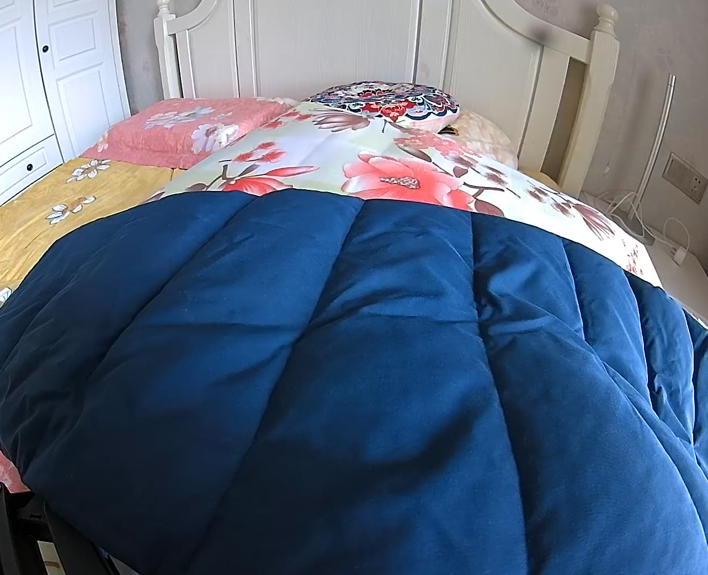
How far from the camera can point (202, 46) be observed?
95.1 cm

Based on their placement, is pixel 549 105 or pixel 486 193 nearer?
pixel 486 193

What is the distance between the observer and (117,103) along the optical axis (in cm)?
123.8

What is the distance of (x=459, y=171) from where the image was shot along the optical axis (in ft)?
0.668

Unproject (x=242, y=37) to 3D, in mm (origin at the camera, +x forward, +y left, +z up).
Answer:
(886, 350, 862)

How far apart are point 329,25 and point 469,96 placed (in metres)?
0.443

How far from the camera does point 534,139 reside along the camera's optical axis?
2.490ft

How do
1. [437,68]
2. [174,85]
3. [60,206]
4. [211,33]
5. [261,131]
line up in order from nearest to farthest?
[261,131], [60,206], [437,68], [211,33], [174,85]

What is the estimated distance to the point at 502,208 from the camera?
0.179 meters

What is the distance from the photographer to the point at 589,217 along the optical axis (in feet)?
0.700

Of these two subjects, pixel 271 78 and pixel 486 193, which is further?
pixel 271 78

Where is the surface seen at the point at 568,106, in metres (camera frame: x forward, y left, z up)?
(0.664, -0.563, 0.475)

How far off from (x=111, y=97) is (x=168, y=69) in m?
0.473

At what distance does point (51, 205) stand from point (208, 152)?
0.461 meters

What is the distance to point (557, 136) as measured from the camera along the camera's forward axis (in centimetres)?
72.8

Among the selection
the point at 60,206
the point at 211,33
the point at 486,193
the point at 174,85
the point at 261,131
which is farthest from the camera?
the point at 174,85

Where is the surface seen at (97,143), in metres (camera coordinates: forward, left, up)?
(0.863, 0.873, 0.532)

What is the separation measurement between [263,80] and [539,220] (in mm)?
1105

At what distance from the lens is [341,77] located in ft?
2.864

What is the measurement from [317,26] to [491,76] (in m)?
0.512

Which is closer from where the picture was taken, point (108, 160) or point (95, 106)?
point (108, 160)

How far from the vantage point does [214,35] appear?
0.902 meters

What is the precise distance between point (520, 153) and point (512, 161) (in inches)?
5.69
